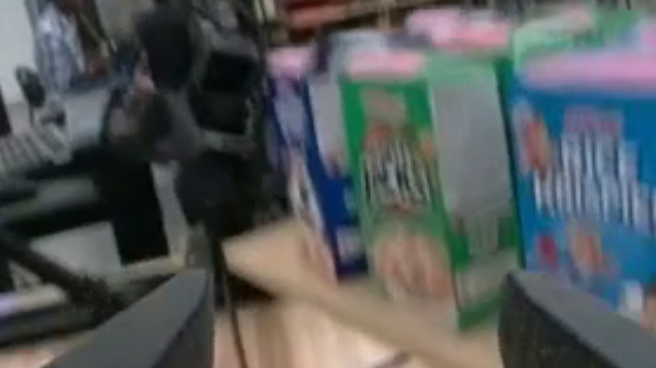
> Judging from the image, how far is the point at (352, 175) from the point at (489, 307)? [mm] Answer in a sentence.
My estimate is 97 mm.
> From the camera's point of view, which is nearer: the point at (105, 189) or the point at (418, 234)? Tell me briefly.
Looks like the point at (418, 234).
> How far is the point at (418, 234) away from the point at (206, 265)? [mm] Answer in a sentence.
It comes to 479 mm.
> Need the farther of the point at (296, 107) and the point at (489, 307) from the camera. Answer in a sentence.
That would be the point at (296, 107).
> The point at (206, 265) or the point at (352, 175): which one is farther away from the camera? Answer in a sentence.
The point at (206, 265) is farther.
